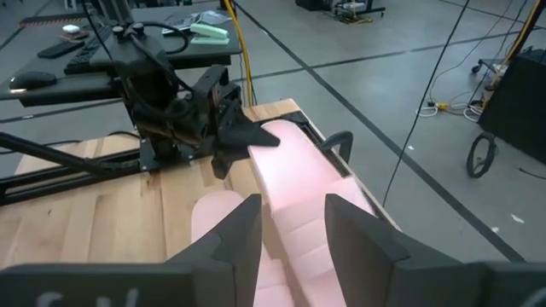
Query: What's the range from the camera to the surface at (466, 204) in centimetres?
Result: roughly 161 centimetres
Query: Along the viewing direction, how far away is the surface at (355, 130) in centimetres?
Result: roughly 219 centimetres
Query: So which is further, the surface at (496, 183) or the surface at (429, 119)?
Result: the surface at (429, 119)
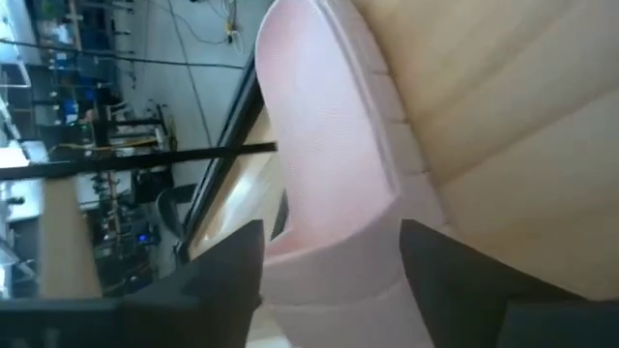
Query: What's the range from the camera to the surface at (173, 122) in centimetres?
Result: roughly 420 centimetres
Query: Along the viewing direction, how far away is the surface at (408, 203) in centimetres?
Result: roughly 12 centimetres
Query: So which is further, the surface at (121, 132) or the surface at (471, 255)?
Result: the surface at (121, 132)
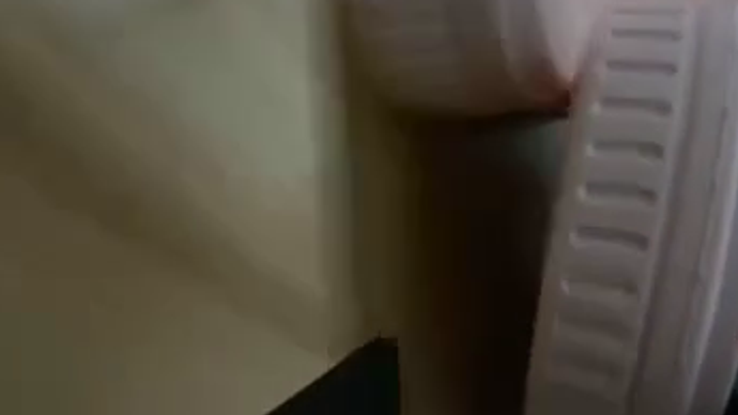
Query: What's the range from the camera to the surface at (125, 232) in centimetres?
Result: roughly 25 centimetres
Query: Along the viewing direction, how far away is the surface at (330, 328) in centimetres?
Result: roughly 36 centimetres
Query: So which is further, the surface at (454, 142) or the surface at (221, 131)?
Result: the surface at (221, 131)
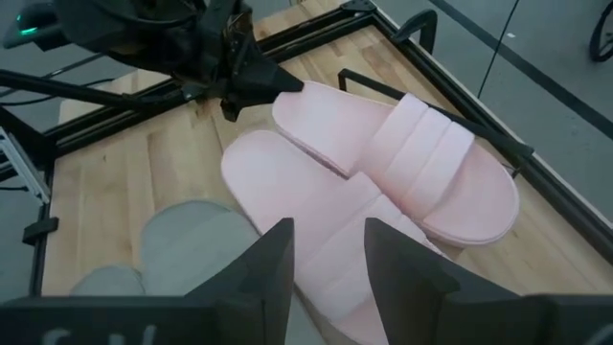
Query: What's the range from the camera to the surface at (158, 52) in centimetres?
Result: roughly 30 centimetres
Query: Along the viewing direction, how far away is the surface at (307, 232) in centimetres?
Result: roughly 23 centimetres
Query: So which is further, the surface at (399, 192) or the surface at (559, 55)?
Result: the surface at (559, 55)
